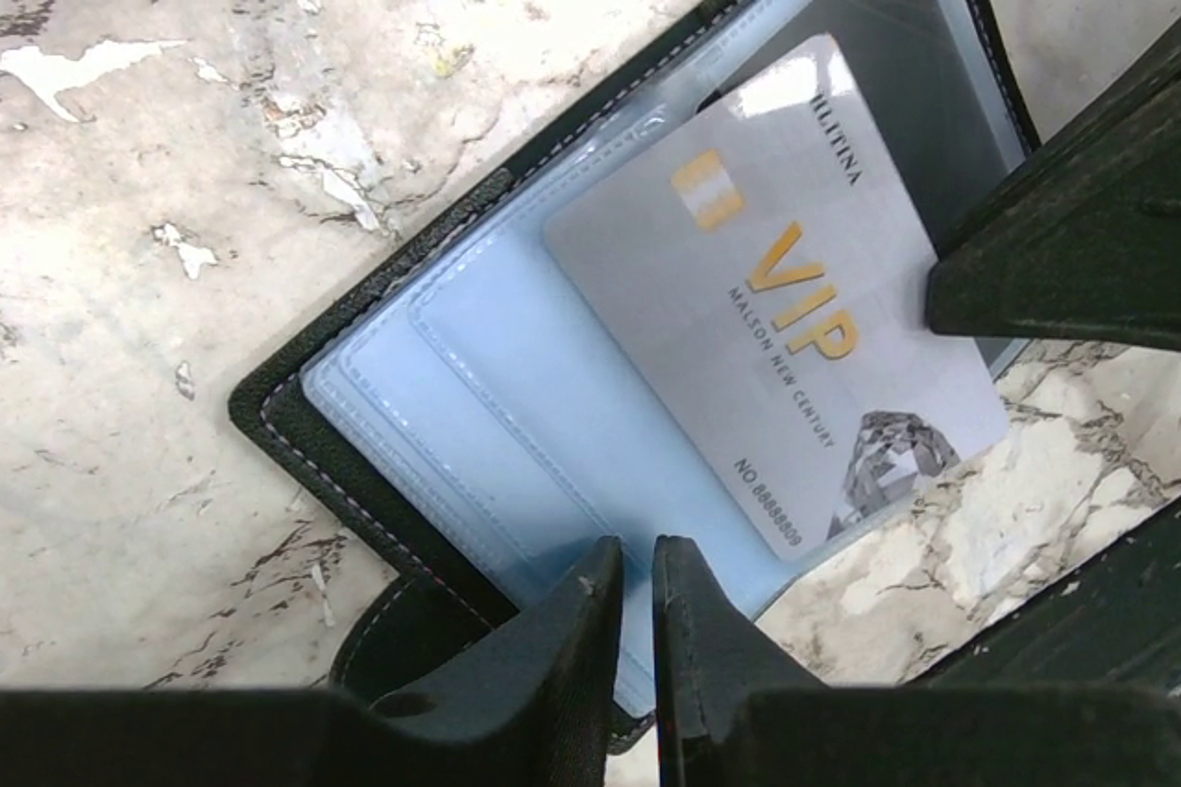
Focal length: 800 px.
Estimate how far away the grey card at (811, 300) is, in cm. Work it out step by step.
Real size ≈ 5.5 cm
Endpoints: (663, 402), (921, 226)
Size in pixels = √((921 − 663)² + (402 − 226)²) = 312 px
Distance = focal length × real size / size in pixels = 800 × 5.5 / 312 = 14.1 cm
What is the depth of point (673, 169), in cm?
12.9
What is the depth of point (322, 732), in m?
0.034
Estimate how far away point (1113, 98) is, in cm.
12.4
